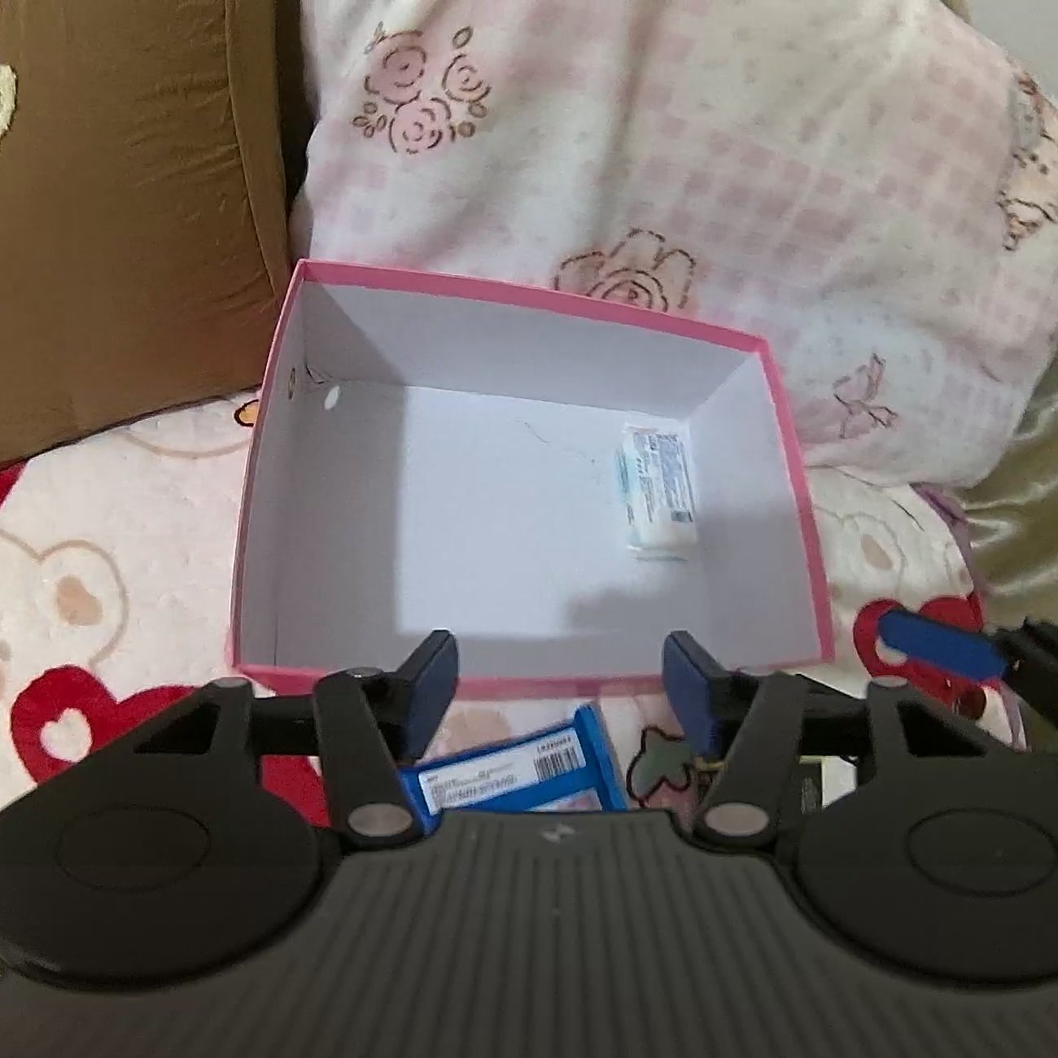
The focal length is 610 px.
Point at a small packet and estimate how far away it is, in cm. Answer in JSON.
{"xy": [657, 487], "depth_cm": 43.0}
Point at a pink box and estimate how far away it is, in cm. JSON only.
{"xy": [795, 521], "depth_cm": 33.8}
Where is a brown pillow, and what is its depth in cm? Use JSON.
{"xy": [99, 243], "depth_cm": 23.4}
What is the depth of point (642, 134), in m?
0.285
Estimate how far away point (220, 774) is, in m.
0.064
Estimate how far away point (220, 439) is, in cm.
34.5
